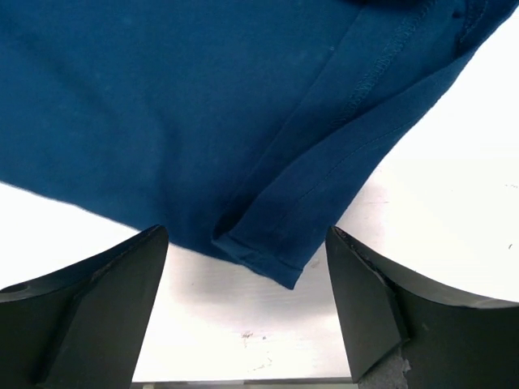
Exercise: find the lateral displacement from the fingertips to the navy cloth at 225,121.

Left by 11 mm.

